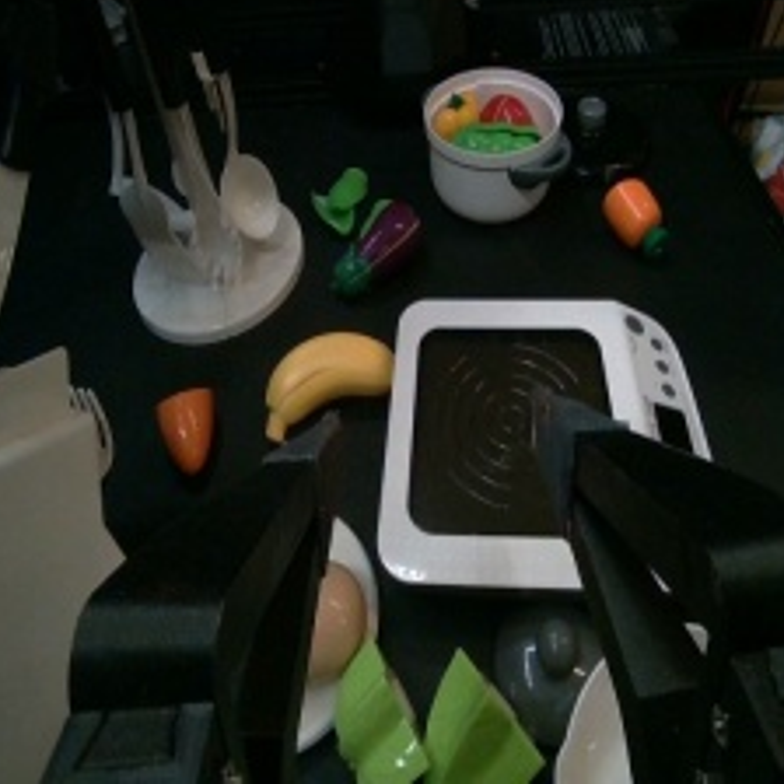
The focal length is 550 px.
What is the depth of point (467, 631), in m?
0.279
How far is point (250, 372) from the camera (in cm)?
38.4
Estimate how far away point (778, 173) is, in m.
0.710
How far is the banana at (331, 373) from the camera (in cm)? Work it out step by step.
True span ~ 8.0 cm
Edge pixels: (268, 403), (388, 347)
Span in the image = sqrt((388 - 268)**2 + (403 - 347)**2) = 132 px
Depth = focal length * true span / span in the image = 550 * 8.0 / 132 = 33.3 cm
